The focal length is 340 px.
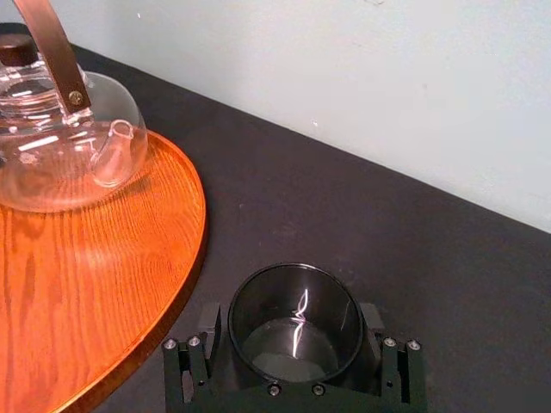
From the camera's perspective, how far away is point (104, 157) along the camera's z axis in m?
0.259

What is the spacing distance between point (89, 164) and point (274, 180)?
6.19 inches

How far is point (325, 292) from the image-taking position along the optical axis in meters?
0.189

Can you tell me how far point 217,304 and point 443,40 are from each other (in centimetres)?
25.6

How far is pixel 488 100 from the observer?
265 millimetres

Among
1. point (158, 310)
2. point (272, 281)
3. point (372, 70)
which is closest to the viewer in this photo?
point (272, 281)

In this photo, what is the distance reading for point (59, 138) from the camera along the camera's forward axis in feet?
0.812

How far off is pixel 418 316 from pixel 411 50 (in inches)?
8.28

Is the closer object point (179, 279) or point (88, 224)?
point (179, 279)

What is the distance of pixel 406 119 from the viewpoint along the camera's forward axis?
312mm

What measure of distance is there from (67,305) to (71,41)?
0.563 meters

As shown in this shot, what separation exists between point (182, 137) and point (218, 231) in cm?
15.4

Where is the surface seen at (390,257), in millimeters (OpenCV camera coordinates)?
(88, 36, 263)

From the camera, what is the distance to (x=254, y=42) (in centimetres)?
36.5

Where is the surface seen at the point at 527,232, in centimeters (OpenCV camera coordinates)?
(21.1, 1.8, 28.3)

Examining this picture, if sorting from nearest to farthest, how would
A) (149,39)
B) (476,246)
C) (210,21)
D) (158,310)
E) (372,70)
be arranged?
(158,310), (476,246), (372,70), (210,21), (149,39)

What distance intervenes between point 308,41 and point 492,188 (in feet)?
0.715

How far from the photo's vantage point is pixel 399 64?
0.289 metres

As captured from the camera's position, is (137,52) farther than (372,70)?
Yes

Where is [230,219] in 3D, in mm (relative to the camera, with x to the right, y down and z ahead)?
(-40, 7, 289)

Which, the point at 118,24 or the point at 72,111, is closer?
the point at 72,111

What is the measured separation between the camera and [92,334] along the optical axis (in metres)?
0.211

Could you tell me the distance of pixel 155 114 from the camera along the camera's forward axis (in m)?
0.417
